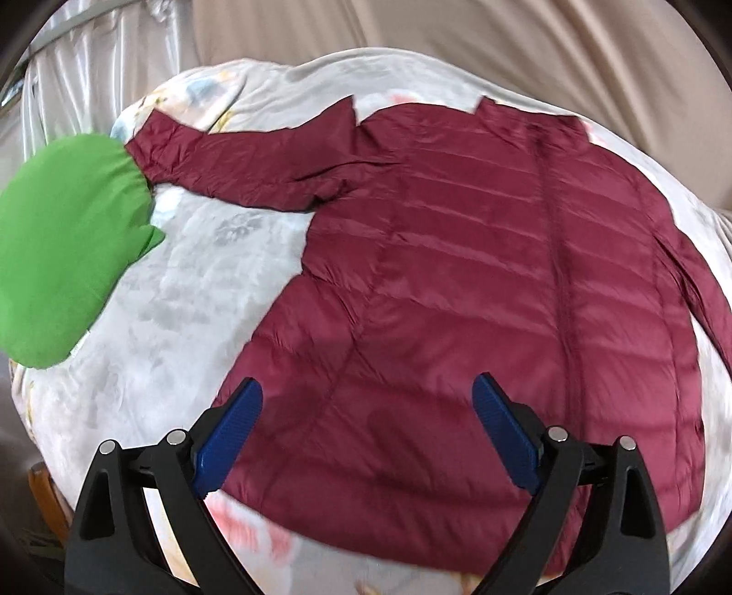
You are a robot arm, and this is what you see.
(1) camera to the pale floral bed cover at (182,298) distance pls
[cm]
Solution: 25 centimeters
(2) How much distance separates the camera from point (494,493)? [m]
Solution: 0.14 meters
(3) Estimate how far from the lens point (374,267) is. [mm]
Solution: 242 millimeters
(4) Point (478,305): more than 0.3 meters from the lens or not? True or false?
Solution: false
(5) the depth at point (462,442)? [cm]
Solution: 16 centimeters
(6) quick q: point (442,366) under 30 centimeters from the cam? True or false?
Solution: true
